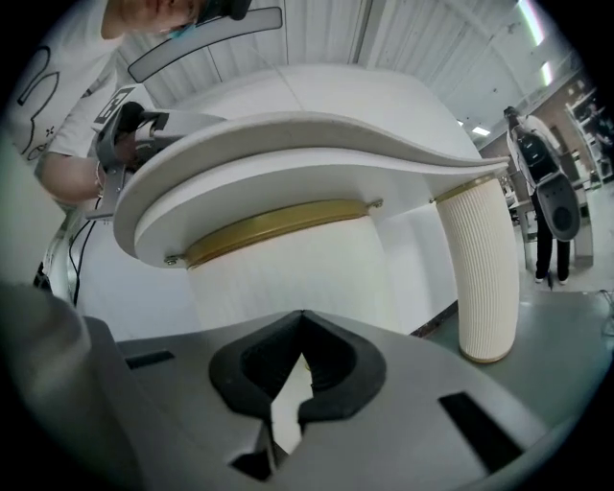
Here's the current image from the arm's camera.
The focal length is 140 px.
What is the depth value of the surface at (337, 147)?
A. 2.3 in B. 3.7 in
B. 3.7 in
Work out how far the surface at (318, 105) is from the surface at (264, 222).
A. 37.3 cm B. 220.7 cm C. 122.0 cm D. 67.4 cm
C. 122.0 cm
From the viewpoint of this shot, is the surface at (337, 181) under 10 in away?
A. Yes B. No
A. Yes
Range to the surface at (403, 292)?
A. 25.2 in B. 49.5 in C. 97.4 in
A. 25.2 in
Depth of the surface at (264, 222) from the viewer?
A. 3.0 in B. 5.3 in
B. 5.3 in
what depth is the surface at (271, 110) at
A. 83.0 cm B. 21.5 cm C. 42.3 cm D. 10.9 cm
A. 83.0 cm
